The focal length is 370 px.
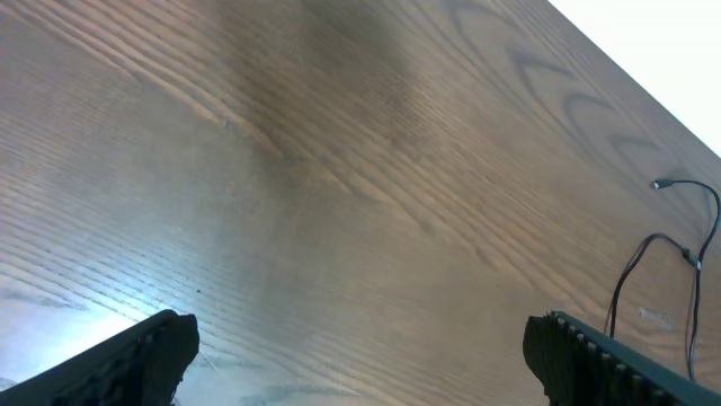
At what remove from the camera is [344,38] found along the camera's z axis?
14.59 inches

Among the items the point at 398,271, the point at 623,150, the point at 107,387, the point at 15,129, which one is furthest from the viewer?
the point at 623,150

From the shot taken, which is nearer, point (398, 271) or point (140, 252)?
point (140, 252)

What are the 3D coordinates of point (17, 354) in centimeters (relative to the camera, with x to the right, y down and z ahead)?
(-25.8, 11.3, 27.1)

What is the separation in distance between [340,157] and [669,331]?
1.903 feet

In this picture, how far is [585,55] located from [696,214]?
0.34 m

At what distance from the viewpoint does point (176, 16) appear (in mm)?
314

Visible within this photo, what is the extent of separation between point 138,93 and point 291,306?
0.23m

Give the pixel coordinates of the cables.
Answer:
(617,291)

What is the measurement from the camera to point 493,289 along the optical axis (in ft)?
1.42

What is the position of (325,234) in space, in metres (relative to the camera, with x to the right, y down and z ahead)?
(-0.037, 0.030, 0.359)

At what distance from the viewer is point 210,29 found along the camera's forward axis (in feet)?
1.06

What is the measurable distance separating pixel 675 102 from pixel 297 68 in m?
0.57

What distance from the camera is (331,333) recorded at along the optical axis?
1.181ft

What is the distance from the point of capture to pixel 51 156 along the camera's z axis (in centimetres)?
28.0

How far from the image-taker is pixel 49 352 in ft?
0.91

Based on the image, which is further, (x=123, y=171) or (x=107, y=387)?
(x=123, y=171)

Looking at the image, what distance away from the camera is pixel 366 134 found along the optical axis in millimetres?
377
